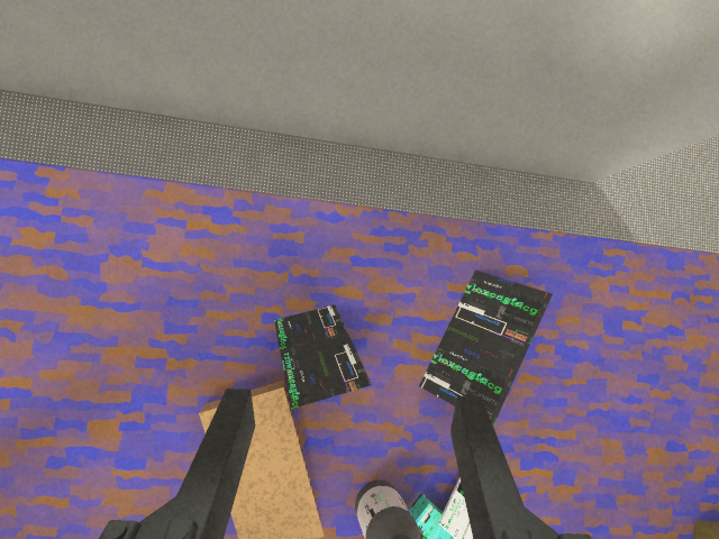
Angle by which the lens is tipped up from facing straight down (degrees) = 11
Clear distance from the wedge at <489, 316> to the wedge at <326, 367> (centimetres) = 9
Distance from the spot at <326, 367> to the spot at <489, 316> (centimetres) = 20
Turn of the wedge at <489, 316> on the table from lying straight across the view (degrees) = 62
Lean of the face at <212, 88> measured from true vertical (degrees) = 0
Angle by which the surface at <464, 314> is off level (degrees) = 47
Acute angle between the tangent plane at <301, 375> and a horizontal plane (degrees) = 61
